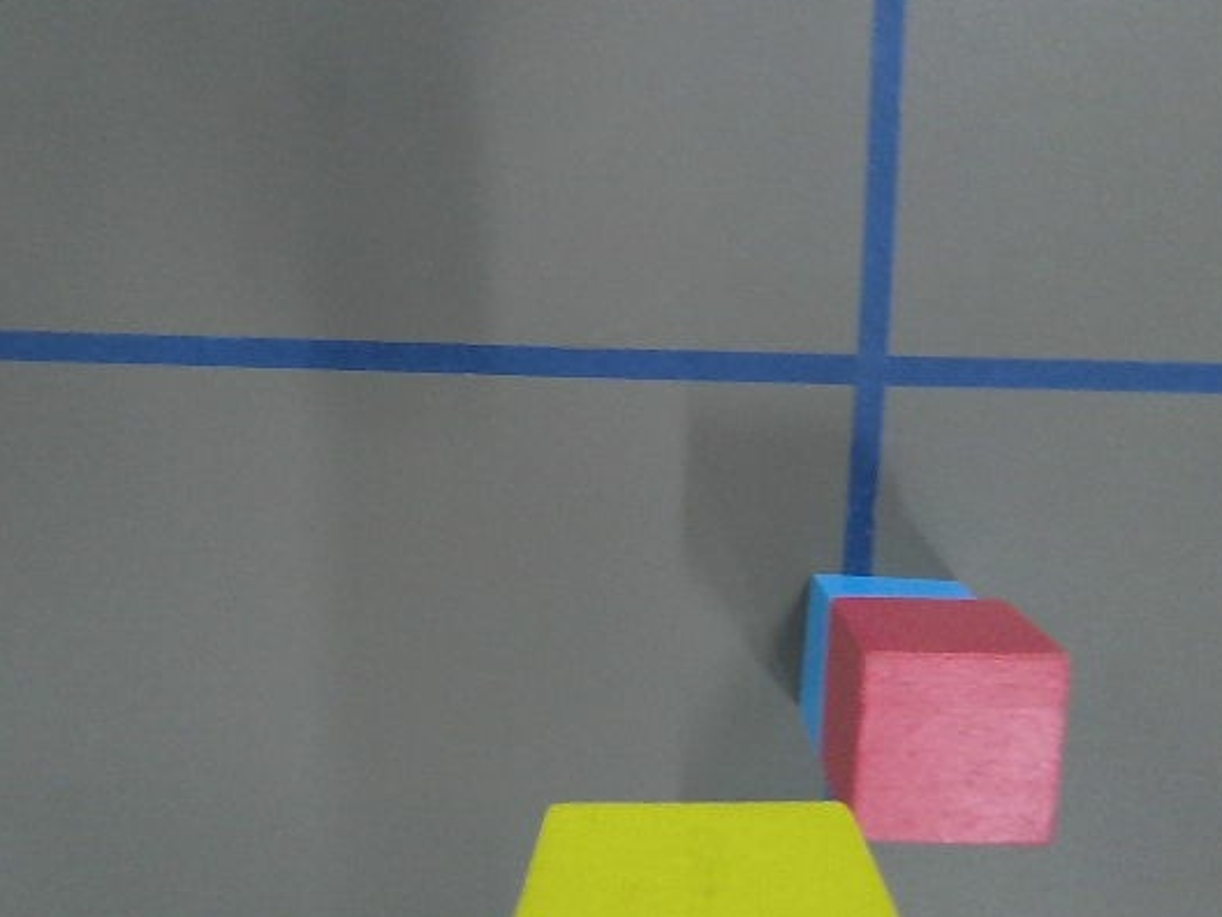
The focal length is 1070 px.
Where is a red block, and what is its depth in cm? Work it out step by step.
Location: (945, 693)
Endpoints: (942, 842), (948, 601)
Apparent size = √((948 - 942)² + (842 - 601)²) = 241 px
Real size ≈ 6.6 cm
Depth = focal length × real size / apparent size = 1070 × 6.6 / 241 = 29.3 cm
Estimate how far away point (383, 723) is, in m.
0.376
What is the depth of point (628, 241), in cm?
35.4
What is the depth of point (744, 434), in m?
0.361
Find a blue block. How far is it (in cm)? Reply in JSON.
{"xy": [827, 589], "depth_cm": 35.0}
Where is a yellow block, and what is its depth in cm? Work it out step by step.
Location: (649, 892)
Endpoints: (524, 892), (887, 892)
Apparent size = 887 - 524 = 363 px
Real size ≈ 5.1 cm
Depth = focal length × real size / apparent size = 1070 × 5.1 / 363 = 15.0 cm
